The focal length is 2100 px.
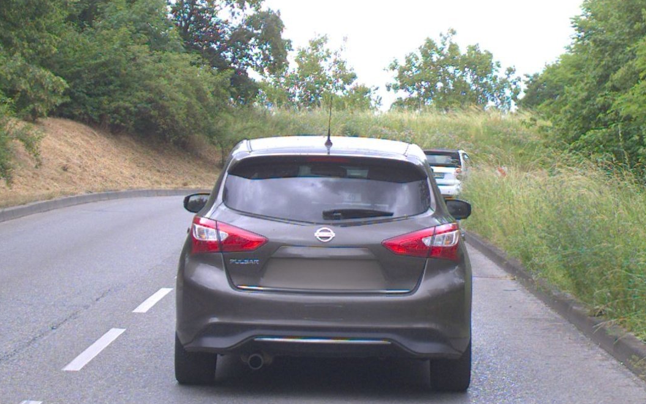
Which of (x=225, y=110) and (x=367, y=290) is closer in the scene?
(x=367, y=290)

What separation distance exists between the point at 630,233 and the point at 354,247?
526cm

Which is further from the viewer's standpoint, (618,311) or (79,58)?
(79,58)

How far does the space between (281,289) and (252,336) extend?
0.32m

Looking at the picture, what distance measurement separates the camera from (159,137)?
61.9m

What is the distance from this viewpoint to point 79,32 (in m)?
59.4

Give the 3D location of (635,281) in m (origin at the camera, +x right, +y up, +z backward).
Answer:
(2.35, -0.60, -15.83)

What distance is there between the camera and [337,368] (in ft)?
38.5

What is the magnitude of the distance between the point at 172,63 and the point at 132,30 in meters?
1.92

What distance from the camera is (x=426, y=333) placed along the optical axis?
11.7 metres

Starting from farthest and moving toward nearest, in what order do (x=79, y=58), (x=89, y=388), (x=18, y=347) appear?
(x=79, y=58)
(x=18, y=347)
(x=89, y=388)

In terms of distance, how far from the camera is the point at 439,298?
11.7 meters

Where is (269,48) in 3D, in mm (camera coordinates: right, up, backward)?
(-1830, 5199, -71572)

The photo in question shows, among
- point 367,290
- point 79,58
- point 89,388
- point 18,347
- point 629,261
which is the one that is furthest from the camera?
point 79,58

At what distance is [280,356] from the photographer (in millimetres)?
11753

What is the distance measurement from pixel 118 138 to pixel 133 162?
2206 mm

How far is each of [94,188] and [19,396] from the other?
32909 mm

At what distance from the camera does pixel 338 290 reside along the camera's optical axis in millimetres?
11808

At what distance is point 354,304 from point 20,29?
37.1 meters

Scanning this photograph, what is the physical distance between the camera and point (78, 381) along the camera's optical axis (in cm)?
1288

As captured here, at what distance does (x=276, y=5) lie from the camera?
7429 centimetres

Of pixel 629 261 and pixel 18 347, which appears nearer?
pixel 18 347

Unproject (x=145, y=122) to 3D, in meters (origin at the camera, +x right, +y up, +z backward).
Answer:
(-5.11, 2.25, -60.28)
